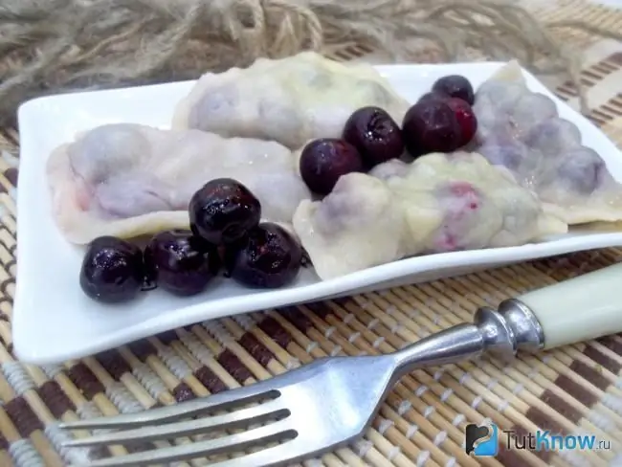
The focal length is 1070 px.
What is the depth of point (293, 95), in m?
0.33
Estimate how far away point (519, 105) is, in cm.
33.0
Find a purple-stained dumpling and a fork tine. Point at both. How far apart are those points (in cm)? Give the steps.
Purple-stained dumpling: at (159, 179), depth ≈ 30.4 cm
Fork tine: at (188, 426), depth ≈ 24.7 cm
Difference across the image ≈ 6.2 cm
Depth difference = 30.4 - 24.7 = 5.7 cm
Total distance = sqrt(difference across the image^2 + depth difference^2) = sqrt(6.2^2 + 5.7^2) = 8.4 cm
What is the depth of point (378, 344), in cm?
27.9
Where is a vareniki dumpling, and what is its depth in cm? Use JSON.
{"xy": [418, 213], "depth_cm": 28.9}
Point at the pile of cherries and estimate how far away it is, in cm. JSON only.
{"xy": [196, 251], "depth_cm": 27.4}
